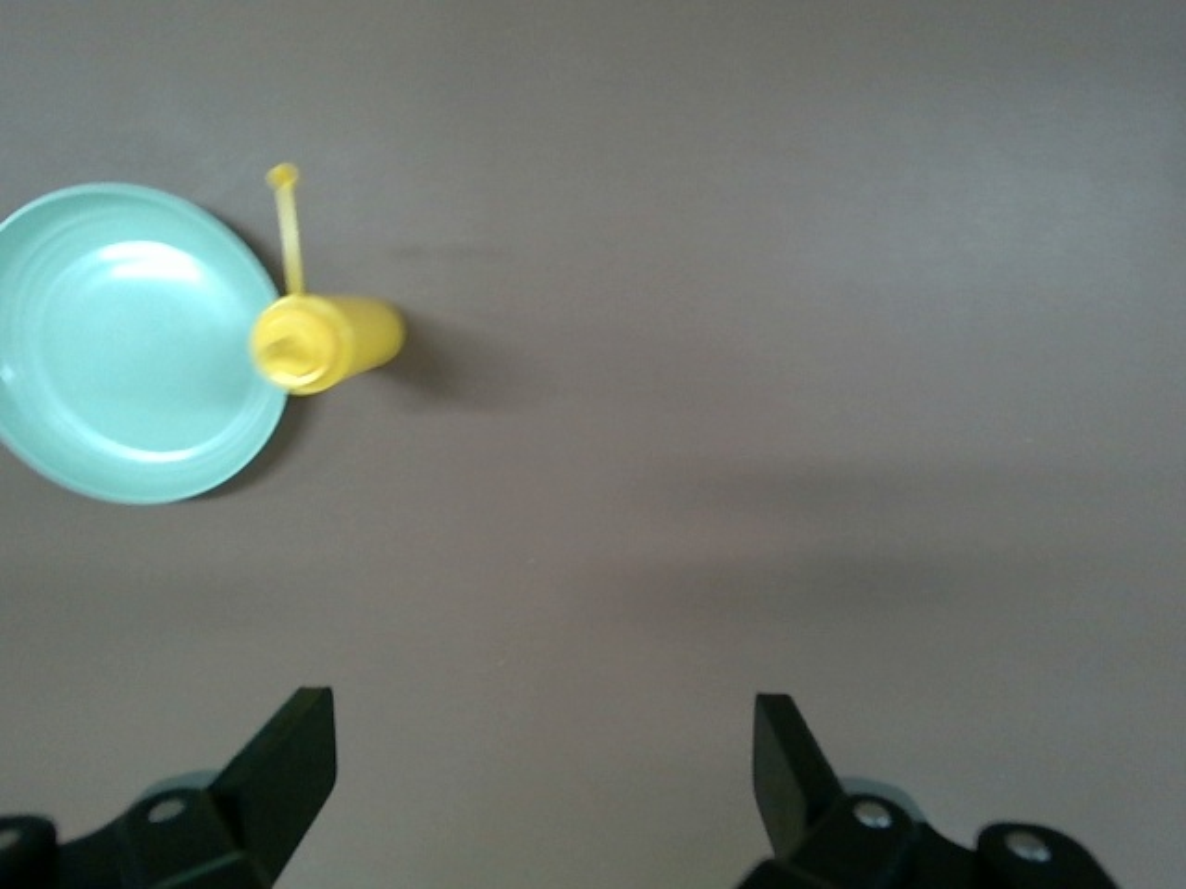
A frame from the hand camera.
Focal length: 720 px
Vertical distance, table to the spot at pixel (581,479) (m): 0.000
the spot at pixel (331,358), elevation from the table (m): 0.146
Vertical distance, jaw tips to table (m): 0.347
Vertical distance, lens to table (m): 0.497
